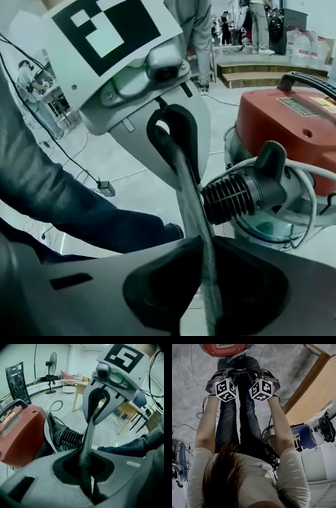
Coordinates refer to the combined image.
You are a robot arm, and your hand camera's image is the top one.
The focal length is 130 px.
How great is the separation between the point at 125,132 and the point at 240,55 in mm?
2355

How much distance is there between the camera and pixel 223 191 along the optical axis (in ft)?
0.432

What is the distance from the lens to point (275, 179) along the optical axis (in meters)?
0.107

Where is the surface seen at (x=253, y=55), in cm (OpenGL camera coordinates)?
(113.4, 174.0, -134.1)

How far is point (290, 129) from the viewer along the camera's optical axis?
0.094 m

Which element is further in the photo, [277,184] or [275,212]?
[275,212]

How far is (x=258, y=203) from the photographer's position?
4.39 inches

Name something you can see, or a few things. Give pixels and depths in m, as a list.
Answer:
- red vacuum cleaner [304,135]: 0.085 m
- carry handle [316,81]: 0.084 m
- inlet [244,193]: 0.119 m

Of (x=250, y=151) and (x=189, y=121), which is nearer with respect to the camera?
(x=189, y=121)

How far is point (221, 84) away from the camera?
1408mm

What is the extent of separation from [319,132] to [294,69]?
2253 millimetres

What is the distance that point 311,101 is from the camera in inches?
4.66

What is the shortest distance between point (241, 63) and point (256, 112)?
2.018 m

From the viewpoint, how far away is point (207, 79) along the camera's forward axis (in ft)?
4.023

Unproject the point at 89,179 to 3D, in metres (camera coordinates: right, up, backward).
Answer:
(-0.619, -0.078, -1.021)

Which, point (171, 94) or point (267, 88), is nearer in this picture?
point (171, 94)

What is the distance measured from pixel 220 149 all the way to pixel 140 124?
2.359ft

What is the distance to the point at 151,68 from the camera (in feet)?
0.286
